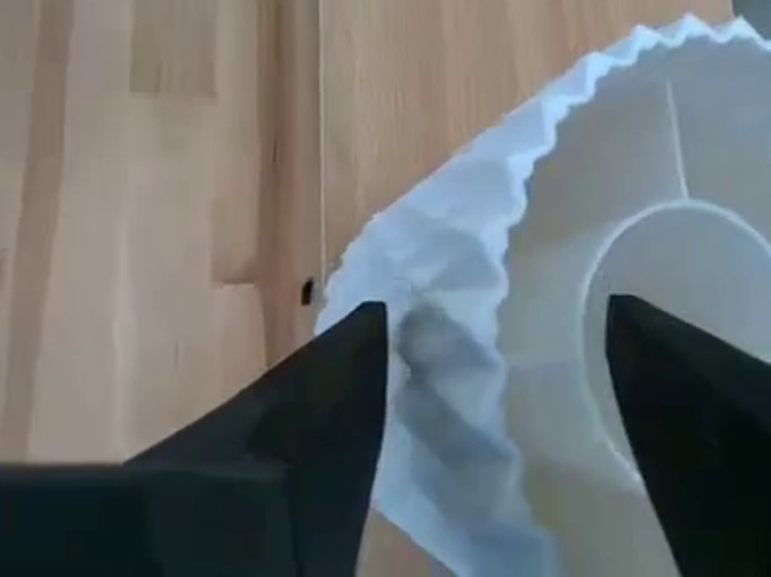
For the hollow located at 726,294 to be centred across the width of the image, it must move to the left.
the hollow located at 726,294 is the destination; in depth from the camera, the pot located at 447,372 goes farther
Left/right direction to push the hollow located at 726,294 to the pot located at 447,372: left.
